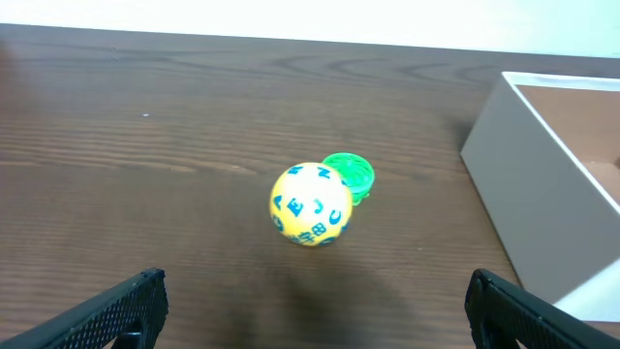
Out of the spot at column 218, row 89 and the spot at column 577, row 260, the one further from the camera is the spot at column 218, row 89.
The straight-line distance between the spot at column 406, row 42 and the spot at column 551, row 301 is 48.6cm.
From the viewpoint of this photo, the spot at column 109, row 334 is 7.1cm away.
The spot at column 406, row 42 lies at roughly 57.1cm from the camera.
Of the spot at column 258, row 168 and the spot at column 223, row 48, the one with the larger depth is the spot at column 223, row 48.
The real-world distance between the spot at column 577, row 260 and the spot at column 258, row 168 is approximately 26.5cm.
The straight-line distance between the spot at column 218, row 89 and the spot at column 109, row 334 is 40.0cm.
